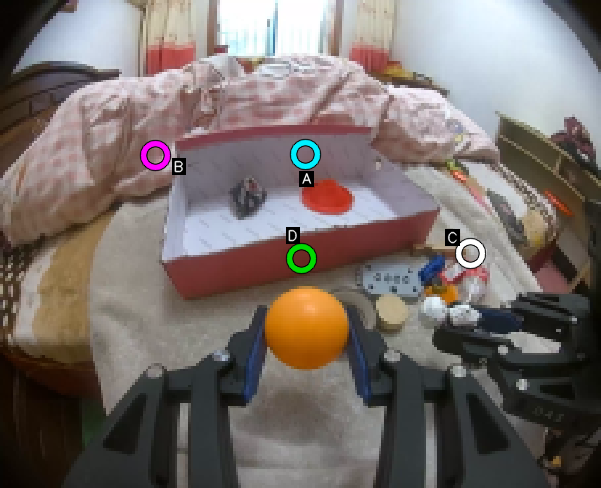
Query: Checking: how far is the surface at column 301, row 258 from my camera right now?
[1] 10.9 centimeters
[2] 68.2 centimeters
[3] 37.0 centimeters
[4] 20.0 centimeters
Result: 4
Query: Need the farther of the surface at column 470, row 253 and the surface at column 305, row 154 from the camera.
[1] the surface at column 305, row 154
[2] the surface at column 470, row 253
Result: 1
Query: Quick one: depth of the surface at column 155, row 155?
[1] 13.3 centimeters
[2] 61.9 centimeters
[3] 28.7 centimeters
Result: 3
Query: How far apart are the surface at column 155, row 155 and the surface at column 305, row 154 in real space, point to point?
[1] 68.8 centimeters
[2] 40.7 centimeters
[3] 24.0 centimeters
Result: 3
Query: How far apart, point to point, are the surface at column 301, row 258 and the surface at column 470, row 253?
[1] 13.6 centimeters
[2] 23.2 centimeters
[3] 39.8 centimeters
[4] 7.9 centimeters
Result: 2
